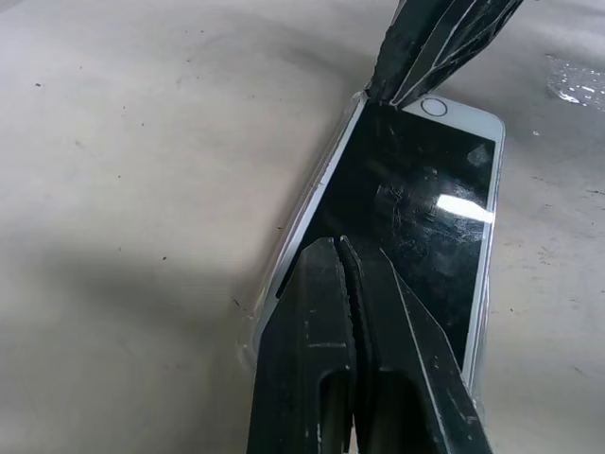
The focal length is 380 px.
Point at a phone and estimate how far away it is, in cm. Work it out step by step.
Pixel: (406, 179)
Opposite edges: (294, 218), (490, 250)
Size in pixels = √((490 - 294)² + (250 - 218)²) = 199 px
Real size ≈ 6.4 cm
Distance = focal length × real size / size in pixels = 380 × 6.4 / 199 = 12.2 cm
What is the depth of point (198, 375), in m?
0.087
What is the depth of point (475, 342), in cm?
9.9
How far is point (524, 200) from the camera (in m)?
0.134
